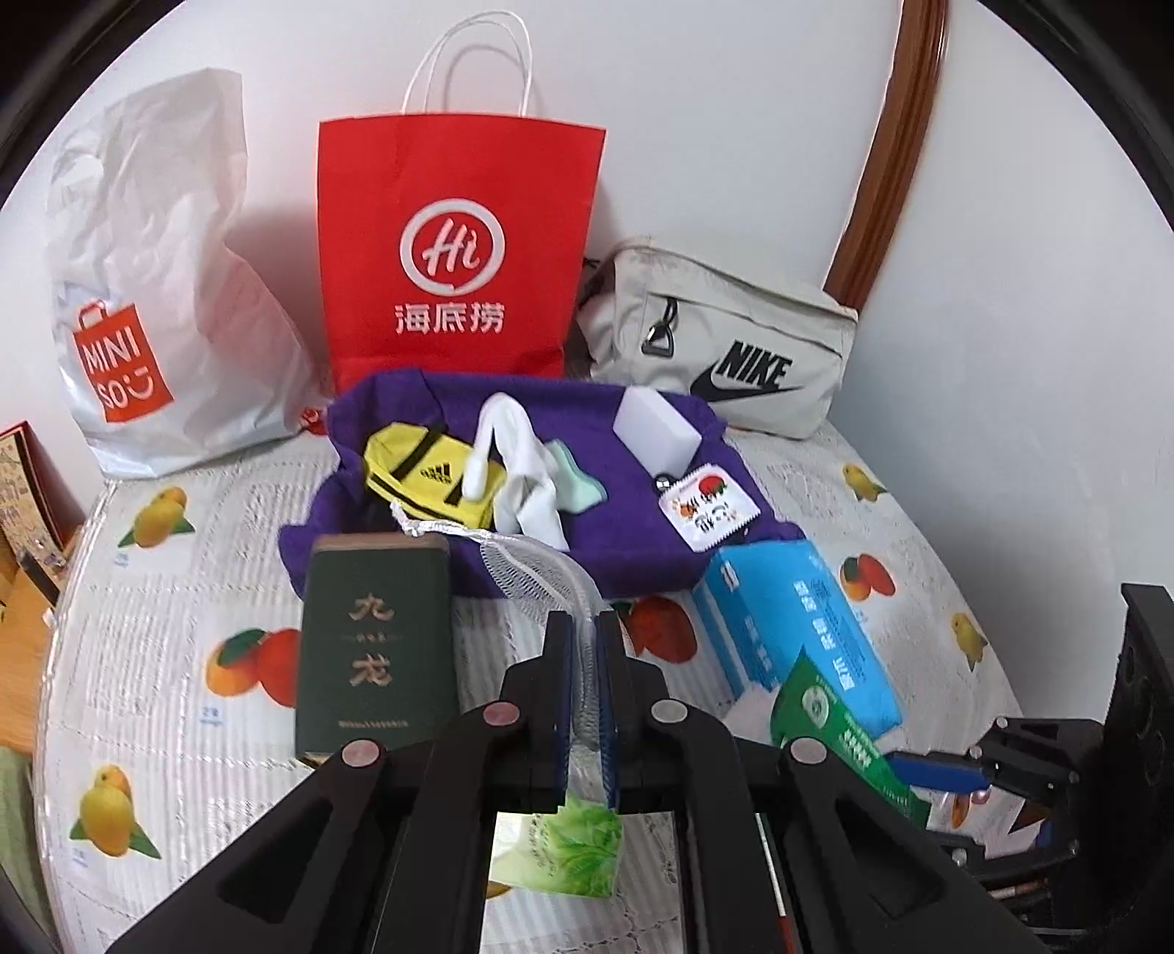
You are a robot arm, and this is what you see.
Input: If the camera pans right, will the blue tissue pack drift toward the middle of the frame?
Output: yes
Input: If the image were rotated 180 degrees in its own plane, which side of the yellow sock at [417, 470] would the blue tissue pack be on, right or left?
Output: left
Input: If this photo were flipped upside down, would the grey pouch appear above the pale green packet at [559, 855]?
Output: no
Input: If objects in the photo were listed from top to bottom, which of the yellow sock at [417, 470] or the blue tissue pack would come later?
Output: the blue tissue pack
